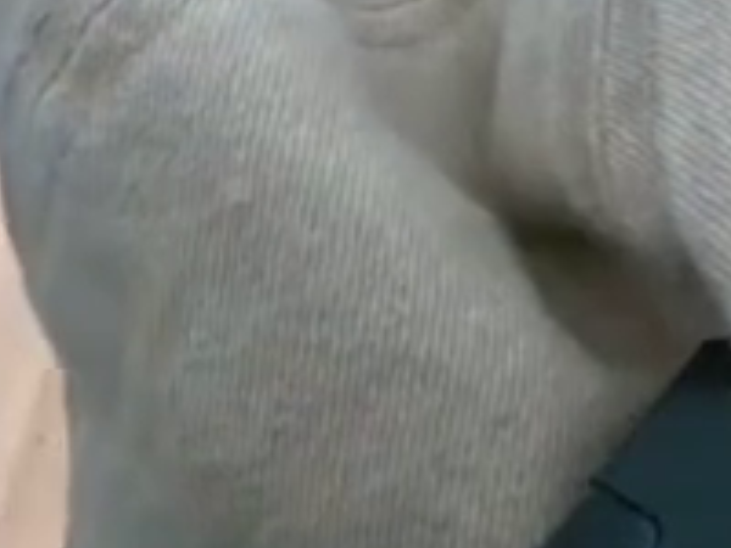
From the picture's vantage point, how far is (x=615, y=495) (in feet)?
0.24

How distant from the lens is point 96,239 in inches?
4.53

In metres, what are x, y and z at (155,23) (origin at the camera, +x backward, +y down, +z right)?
(-0.115, -0.023, -0.019)

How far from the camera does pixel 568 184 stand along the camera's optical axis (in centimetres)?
10.6

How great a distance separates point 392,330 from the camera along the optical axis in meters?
0.10

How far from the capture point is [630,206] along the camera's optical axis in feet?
0.33

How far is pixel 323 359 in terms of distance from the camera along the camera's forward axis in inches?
4.08

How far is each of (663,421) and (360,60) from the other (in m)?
0.06

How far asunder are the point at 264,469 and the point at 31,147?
3.9 centimetres

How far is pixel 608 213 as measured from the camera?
103 mm

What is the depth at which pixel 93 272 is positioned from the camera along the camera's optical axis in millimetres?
116

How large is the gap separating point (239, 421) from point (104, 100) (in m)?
0.03

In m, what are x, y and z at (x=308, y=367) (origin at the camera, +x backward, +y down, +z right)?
(-0.104, 0.008, -0.004)

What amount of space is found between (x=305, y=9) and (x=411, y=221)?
0.03 meters

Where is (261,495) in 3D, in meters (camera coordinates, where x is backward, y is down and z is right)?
(-0.105, 0.018, -0.008)

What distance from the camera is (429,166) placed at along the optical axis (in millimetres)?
114
